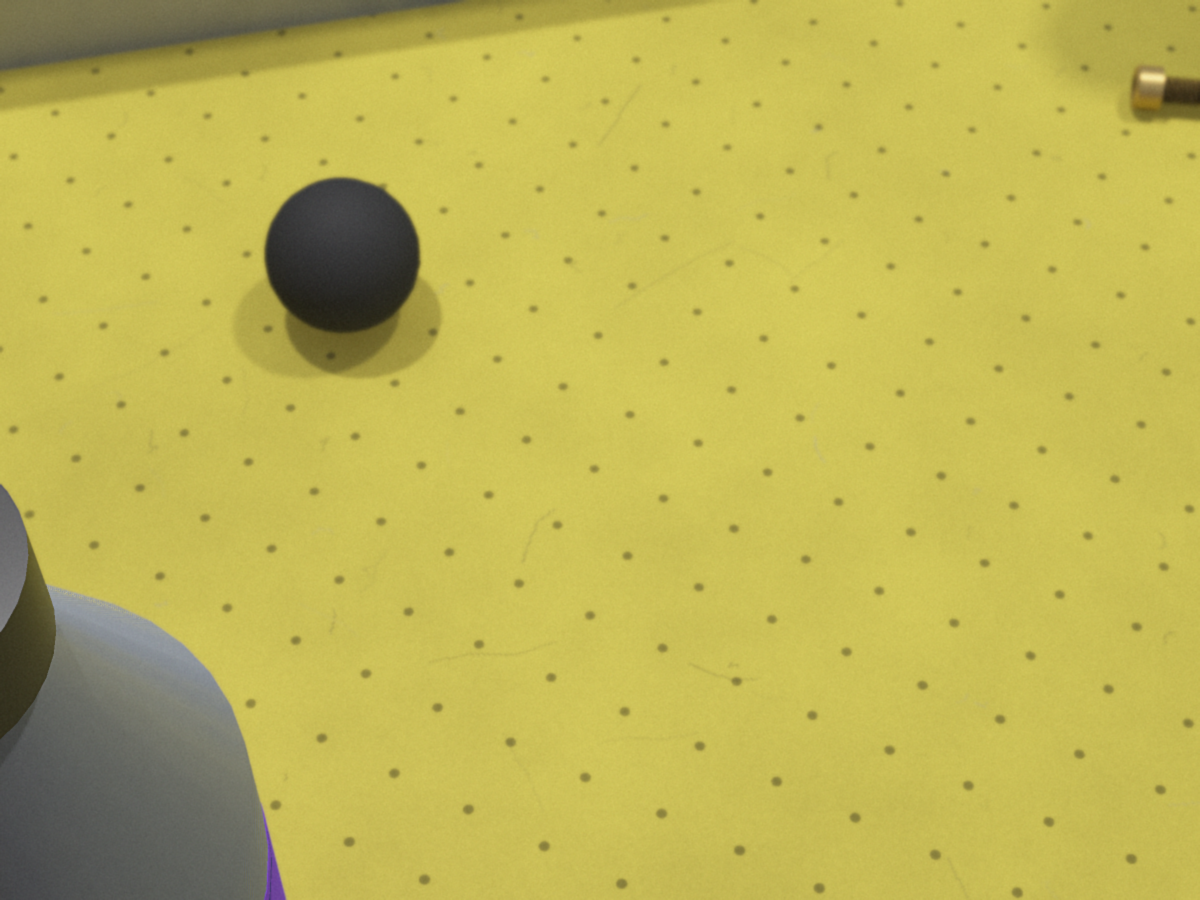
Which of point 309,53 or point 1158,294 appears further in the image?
point 309,53

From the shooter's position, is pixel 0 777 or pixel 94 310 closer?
pixel 0 777

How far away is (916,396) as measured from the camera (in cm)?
40.8

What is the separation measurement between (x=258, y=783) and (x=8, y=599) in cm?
16.8

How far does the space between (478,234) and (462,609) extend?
8.7cm

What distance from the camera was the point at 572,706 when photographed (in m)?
0.37

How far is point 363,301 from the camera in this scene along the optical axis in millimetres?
399

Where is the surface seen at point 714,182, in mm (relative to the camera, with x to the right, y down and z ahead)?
(23, -54, 440)

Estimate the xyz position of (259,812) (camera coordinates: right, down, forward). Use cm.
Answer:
(-3.8, 4.0, 24.5)

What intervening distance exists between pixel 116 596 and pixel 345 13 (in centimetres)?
15.0

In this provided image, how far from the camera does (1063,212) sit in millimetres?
436

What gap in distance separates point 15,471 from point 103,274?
4.8cm

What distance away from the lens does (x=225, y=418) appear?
40.4 centimetres

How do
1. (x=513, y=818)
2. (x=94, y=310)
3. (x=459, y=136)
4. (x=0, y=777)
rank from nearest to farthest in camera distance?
(x=0, y=777) → (x=513, y=818) → (x=94, y=310) → (x=459, y=136)

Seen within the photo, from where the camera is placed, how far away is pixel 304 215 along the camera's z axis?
39.7cm

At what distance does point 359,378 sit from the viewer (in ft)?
1.34

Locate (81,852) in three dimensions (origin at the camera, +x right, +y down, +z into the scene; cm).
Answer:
(-5.1, 3.9, 21.5)

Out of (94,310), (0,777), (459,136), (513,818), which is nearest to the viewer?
(0,777)

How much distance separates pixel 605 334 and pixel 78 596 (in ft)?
0.63

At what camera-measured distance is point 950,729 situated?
1.200 ft

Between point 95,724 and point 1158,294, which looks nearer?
point 95,724

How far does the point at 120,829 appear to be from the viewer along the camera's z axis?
218 millimetres

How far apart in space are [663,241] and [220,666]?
4.88 inches
